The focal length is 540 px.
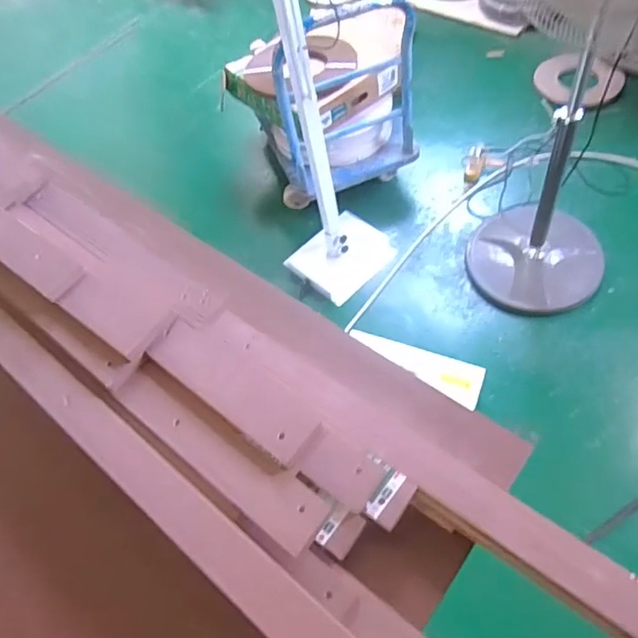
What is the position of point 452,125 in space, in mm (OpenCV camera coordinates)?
(621, -901, 2445)

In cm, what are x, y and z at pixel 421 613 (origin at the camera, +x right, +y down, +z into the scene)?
(12.2, 34.6, 63.5)

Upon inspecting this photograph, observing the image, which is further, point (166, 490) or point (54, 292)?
point (54, 292)

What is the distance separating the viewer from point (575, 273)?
1808 millimetres

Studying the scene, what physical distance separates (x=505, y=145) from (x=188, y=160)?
146.8 cm

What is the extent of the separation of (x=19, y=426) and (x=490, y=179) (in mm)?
1931

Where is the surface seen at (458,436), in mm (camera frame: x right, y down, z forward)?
(188, 158, 718)

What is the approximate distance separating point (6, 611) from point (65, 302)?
387mm

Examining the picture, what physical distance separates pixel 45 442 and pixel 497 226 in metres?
1.674

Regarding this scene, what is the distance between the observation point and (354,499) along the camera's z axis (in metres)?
0.619

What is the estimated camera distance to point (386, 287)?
1903mm

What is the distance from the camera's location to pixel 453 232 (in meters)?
1.998

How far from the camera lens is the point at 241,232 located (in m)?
2.194

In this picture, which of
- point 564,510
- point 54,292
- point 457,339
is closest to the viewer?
point 54,292

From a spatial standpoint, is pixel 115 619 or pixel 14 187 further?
pixel 14 187

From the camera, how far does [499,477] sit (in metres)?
0.674

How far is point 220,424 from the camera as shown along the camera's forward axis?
622 mm

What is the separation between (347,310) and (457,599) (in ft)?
3.105

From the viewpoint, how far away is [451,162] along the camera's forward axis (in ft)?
7.511

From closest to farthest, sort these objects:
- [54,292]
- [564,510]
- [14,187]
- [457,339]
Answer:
1. [54,292]
2. [14,187]
3. [564,510]
4. [457,339]

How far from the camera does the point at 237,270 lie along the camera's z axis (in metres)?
0.985

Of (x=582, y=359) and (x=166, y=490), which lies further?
(x=582, y=359)

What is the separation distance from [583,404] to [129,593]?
137.9cm
